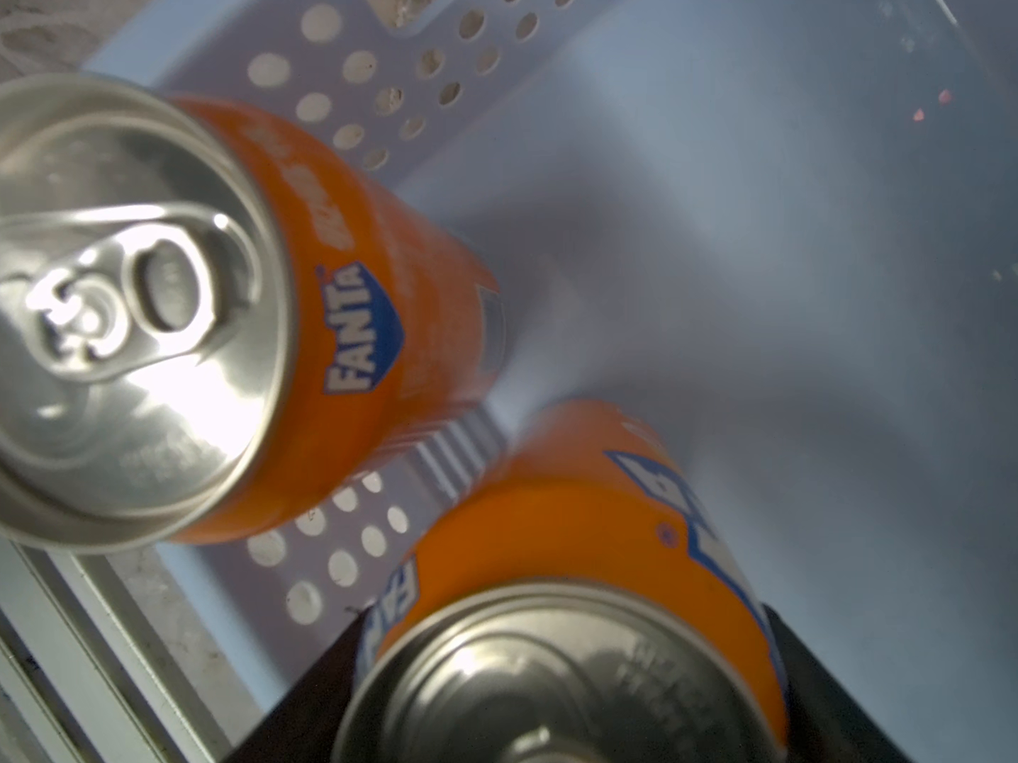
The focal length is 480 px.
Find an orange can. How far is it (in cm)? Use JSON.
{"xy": [567, 596], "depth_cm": 5.6}
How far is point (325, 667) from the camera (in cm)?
6.5
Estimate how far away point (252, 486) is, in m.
0.06
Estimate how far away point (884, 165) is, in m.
0.16
